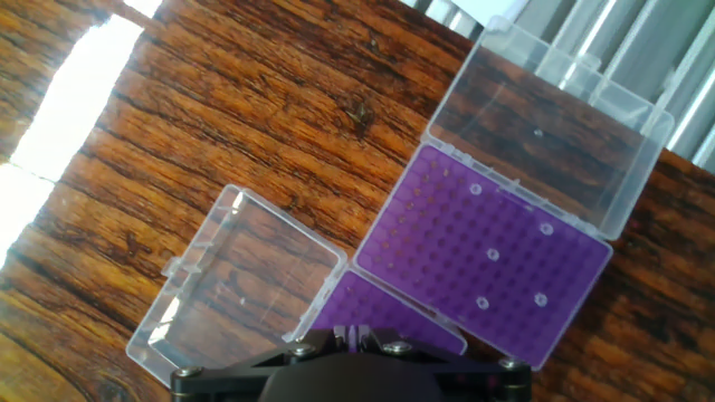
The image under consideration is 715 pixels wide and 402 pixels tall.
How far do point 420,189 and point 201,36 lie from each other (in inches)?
6.87

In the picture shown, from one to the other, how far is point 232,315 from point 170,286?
0.144 feet

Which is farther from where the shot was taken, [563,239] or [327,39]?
[327,39]

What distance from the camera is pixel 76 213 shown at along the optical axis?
33.3 centimetres

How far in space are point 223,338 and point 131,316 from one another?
64 mm

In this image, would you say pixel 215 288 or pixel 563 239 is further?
pixel 215 288

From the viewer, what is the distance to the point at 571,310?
0.28 metres

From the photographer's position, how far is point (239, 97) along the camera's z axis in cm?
32.8

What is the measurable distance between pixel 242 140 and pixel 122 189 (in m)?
0.09

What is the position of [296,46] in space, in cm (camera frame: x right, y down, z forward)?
(-4.2, -9.7, 32.6)

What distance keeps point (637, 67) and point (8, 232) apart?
16.65 inches

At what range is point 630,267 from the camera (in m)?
0.33

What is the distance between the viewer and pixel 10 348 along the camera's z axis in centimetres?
33.8

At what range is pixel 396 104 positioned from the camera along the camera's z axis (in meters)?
0.33

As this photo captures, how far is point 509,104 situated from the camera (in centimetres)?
32.3

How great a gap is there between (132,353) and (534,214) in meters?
0.26

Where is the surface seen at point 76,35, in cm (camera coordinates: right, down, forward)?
(-18.5, -10.5, 32.9)

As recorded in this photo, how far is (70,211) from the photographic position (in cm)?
33.3

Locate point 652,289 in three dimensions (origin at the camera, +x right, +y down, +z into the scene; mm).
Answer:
(187, 60, 325)

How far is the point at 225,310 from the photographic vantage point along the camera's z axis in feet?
1.09

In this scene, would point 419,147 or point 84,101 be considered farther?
point 84,101
